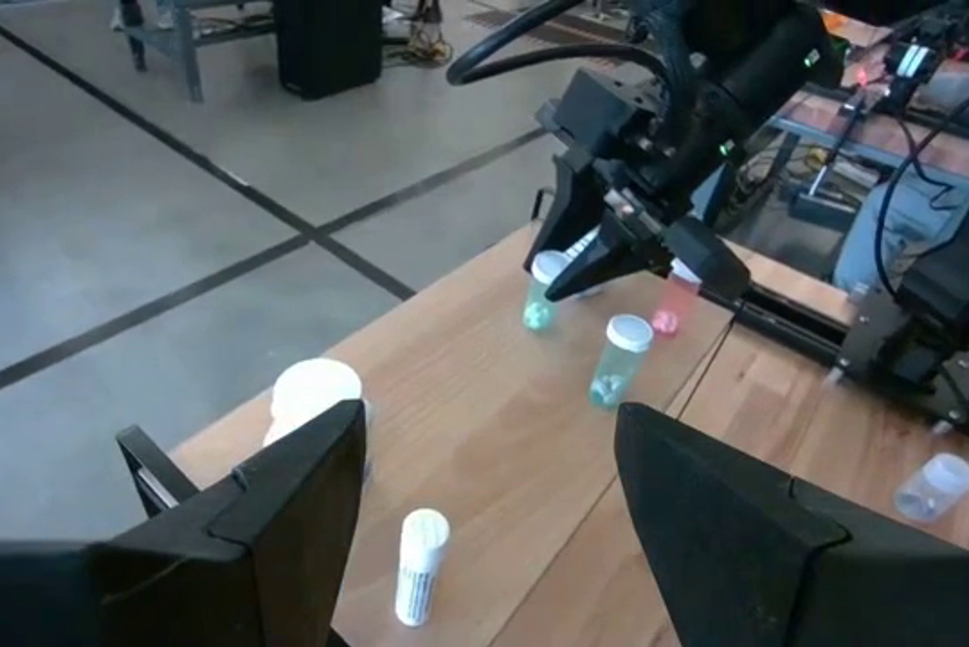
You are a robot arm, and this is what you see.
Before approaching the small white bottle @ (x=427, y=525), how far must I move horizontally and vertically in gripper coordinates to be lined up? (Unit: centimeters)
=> 1.8 to the left, 9.4 down
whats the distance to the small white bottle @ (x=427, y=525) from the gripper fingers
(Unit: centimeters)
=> 13.2
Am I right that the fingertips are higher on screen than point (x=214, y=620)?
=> yes
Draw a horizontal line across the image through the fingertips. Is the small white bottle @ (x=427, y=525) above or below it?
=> below
